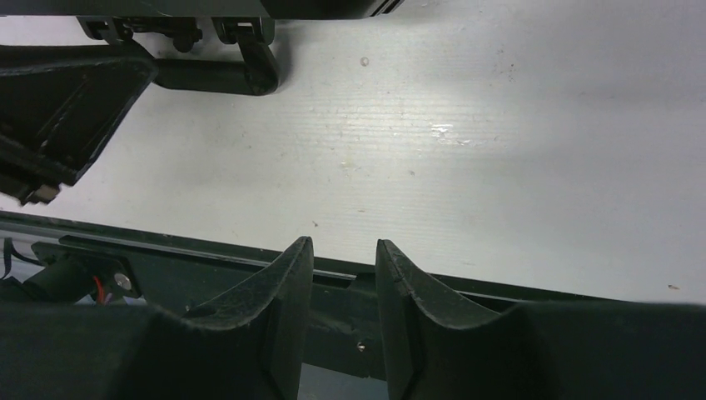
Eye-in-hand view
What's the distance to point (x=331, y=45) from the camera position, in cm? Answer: 24.8
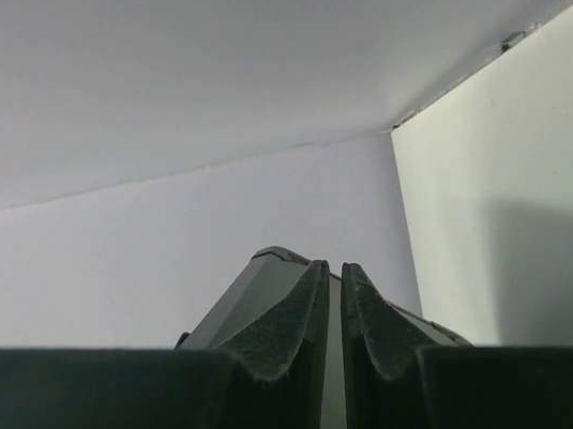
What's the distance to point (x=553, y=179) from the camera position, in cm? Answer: 25.1
